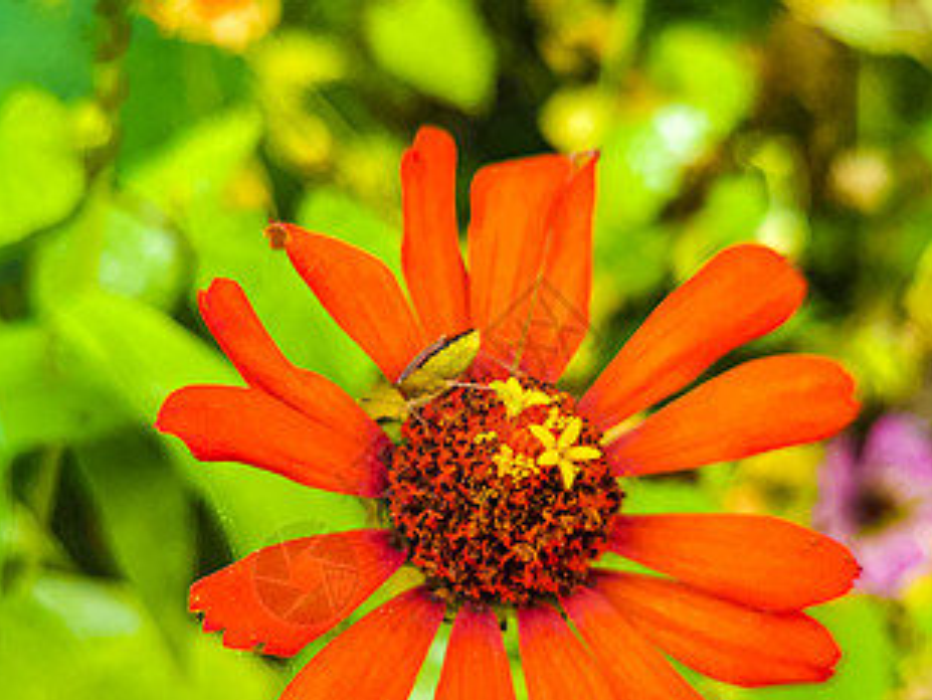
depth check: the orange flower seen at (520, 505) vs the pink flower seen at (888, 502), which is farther The more distant is the pink flower.
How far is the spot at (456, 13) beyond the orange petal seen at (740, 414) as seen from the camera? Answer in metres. By about 0.125 metres.
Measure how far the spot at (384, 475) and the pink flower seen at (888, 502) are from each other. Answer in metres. Looks like 0.144 metres.
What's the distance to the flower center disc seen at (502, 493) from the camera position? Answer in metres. Maybe 0.202 metres.
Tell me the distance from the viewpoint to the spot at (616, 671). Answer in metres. 0.193 metres from the camera.
